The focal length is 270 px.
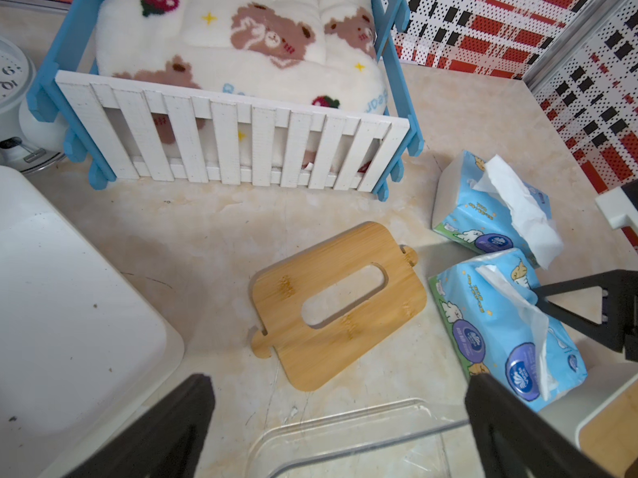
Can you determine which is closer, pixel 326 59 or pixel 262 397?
pixel 262 397

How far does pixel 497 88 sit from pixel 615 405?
0.54 m

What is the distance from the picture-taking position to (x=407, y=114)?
0.27 m

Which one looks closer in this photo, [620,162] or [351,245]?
[351,245]

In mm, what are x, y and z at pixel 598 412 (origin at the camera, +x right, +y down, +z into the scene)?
(256, 149, 232)

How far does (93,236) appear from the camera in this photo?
0.830 feet

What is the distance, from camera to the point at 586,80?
52.5 centimetres

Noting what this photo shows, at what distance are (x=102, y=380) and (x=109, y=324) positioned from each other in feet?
0.12

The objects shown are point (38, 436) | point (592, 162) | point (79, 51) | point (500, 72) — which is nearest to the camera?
point (38, 436)

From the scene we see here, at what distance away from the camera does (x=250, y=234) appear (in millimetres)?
287

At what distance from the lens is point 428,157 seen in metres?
0.40

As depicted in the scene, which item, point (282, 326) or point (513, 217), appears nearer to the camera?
point (282, 326)

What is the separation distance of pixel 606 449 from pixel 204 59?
48.8cm

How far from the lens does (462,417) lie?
0.851 ft

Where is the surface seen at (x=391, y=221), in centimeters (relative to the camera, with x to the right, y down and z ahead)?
(9.3, -2.1, 33.8)

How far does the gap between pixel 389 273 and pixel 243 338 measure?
0.532 feet

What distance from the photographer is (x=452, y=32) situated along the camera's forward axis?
19.98 inches

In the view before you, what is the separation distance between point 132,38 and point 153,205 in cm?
14.0

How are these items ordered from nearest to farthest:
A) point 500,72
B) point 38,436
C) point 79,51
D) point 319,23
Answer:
point 38,436 → point 79,51 → point 319,23 → point 500,72

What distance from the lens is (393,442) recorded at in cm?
23.8

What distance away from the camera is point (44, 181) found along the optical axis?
10.35 inches

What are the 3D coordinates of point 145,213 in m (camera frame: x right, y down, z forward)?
(-0.164, -0.023, 0.272)

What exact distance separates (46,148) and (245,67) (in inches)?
7.25
